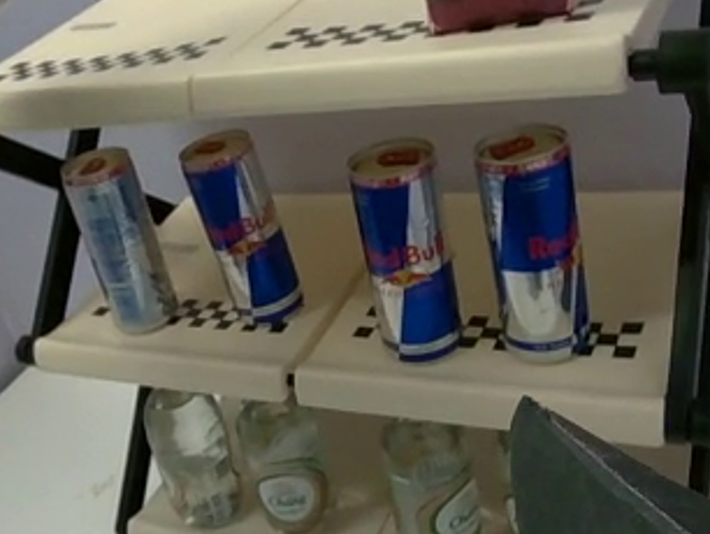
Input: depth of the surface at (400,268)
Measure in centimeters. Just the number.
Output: 54.2
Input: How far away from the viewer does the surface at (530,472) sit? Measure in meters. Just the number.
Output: 0.138
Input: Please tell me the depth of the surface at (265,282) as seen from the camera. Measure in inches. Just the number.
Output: 25.1
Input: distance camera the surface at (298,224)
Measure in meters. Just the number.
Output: 0.770
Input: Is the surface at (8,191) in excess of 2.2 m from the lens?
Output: No.
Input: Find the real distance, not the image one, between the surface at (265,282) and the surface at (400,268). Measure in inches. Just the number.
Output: 5.2
